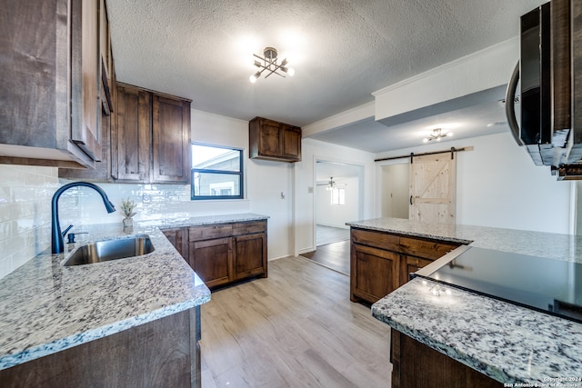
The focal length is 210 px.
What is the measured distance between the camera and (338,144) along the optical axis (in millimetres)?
4984

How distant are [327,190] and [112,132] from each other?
271 inches

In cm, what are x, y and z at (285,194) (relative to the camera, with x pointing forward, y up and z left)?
(413, 0, 10)

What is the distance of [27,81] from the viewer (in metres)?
0.48

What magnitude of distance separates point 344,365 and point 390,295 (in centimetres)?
120

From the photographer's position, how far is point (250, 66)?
6.57 feet

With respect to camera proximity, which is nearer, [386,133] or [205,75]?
[205,75]

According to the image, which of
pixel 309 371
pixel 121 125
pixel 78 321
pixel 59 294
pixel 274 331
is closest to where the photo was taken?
pixel 78 321

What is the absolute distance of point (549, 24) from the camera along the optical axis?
16.9 inches

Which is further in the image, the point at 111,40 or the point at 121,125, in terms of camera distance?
the point at 121,125

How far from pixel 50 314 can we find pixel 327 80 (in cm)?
249

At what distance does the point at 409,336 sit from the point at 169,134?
296cm

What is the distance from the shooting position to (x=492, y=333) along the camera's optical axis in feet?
1.82

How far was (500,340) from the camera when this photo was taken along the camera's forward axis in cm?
53

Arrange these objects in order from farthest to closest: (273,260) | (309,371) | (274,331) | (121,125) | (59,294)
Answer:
1. (273,260)
2. (121,125)
3. (274,331)
4. (309,371)
5. (59,294)

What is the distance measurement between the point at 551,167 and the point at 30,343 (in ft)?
6.99

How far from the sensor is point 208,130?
10.5 feet

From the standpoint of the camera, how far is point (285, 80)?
88.2 inches

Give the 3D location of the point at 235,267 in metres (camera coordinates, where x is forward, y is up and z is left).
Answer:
(2.88, -1.00, 0.75)

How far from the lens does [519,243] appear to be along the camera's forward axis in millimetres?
1494

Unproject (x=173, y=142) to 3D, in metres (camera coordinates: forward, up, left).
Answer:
(2.64, 0.65, 1.47)

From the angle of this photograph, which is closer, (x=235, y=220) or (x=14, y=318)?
(x=14, y=318)

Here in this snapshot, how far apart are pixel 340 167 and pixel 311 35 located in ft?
16.4
